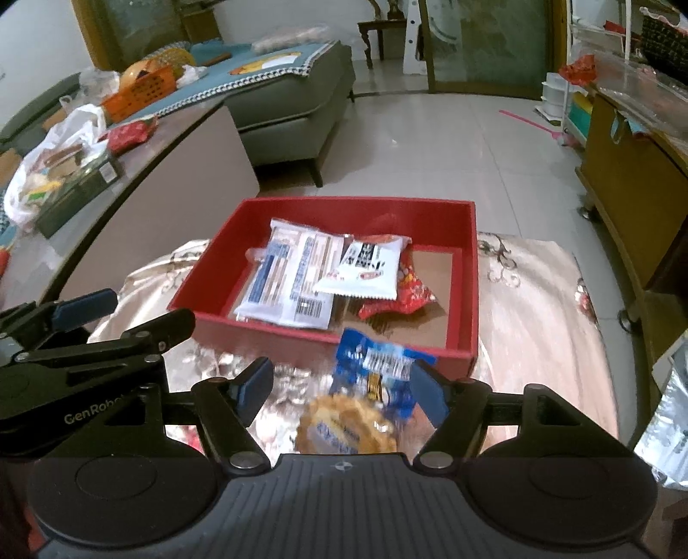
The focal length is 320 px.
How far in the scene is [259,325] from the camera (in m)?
0.246

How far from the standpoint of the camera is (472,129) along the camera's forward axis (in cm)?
107.0

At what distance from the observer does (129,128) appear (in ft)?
1.718

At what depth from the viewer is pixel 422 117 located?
119.9cm

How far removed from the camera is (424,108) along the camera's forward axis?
1262 mm

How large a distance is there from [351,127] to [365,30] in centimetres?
129.9

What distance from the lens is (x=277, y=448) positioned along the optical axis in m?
0.243

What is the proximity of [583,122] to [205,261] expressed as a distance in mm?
1110

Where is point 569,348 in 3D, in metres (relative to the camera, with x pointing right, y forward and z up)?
(0.216, 0.247, -0.054)

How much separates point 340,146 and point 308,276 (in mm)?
953

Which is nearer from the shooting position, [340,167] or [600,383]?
[600,383]

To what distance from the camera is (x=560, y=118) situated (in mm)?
1021

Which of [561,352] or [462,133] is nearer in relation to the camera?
[561,352]

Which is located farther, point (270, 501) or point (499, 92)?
point (499, 92)

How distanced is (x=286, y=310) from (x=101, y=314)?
164 millimetres

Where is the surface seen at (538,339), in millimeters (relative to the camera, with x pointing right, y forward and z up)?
(184, 262, -45)

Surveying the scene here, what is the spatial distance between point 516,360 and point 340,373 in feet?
0.525

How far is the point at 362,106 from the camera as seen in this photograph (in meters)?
1.378

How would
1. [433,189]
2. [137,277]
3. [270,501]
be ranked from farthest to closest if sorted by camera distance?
[433,189]
[137,277]
[270,501]

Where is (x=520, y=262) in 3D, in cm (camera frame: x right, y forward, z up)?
(20.1, 32.4, 3.4)

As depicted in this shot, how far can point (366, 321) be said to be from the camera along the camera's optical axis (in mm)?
305

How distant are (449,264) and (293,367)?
0.647 ft

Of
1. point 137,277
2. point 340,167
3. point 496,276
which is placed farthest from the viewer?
point 340,167
